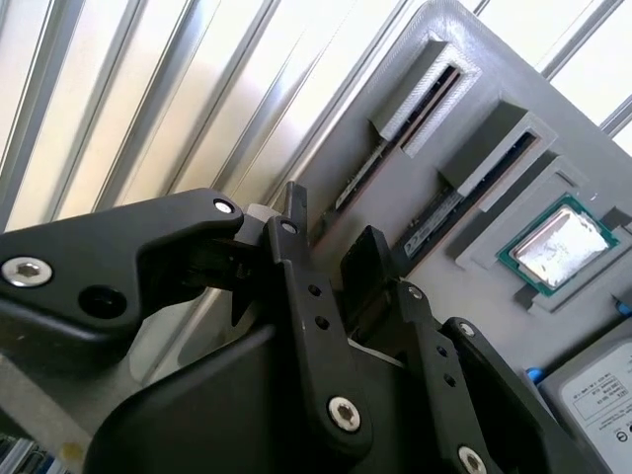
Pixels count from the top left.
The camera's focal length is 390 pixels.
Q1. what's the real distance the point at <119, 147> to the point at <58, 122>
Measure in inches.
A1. Approximately 1.0 in.

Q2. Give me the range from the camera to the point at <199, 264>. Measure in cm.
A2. Approximately 10.0 cm.

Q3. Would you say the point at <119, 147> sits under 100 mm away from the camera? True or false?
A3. False.

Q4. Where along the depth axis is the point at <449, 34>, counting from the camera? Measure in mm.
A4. Approximately 137 mm.

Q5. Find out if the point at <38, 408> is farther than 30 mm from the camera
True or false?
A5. True.

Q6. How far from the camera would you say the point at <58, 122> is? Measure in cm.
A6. Approximately 16.0 cm.

